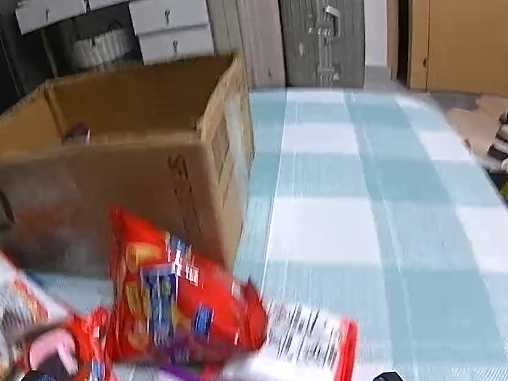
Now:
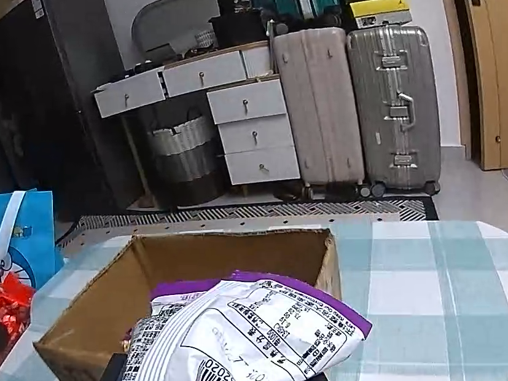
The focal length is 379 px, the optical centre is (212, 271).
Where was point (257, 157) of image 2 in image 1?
hidden
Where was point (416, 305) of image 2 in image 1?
[329, 145]
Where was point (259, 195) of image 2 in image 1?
hidden
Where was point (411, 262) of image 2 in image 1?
[325, 118]
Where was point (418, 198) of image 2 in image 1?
hidden
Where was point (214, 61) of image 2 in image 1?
out of view
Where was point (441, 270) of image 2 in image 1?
[356, 125]
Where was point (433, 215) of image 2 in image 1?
hidden
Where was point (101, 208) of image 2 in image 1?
hidden
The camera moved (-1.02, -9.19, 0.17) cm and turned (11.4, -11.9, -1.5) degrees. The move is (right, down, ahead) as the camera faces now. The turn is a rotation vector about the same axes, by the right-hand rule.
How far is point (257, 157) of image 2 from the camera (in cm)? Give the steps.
Same point in image 1: hidden, so can't triangulate
Depth ≈ 194.0 cm
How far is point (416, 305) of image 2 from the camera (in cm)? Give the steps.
Same point in image 1: (329, 145)
Lens distortion: too large to triangulate
Depth ≈ 36.3 cm
